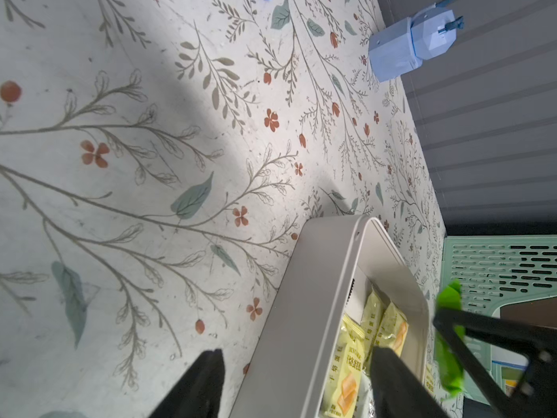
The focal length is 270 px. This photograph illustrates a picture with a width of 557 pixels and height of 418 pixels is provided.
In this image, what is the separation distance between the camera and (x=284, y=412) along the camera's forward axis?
5.96 inches

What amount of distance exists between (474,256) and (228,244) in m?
0.576

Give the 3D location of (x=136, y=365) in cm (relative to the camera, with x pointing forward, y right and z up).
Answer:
(13.4, -6.9, -7.2)

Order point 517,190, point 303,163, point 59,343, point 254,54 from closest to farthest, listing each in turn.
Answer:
point 59,343 → point 254,54 → point 303,163 → point 517,190

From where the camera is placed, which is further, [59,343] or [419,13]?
[419,13]

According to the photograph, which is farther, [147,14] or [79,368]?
[147,14]

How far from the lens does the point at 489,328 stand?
180mm

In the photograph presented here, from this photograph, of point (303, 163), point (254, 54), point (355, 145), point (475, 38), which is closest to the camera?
point (254, 54)

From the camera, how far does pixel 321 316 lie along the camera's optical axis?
173 millimetres

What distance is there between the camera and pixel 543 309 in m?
0.427

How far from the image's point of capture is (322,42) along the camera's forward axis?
0.906 ft

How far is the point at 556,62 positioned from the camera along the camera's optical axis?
367 mm

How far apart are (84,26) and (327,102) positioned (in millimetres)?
205

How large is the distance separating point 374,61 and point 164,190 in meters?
0.336

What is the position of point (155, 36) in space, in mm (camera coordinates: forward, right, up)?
(152, -67, 90)

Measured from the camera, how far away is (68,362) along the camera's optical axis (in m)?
0.116

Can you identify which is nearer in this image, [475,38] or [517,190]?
[475,38]

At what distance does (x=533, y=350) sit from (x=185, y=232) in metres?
0.228

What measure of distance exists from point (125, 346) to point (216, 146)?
114 millimetres

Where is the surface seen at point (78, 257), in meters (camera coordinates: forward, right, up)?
(0.121, -0.087, -0.020)

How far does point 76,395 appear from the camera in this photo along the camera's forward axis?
0.383 feet

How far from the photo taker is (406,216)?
427 mm

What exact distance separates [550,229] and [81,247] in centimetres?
77.2
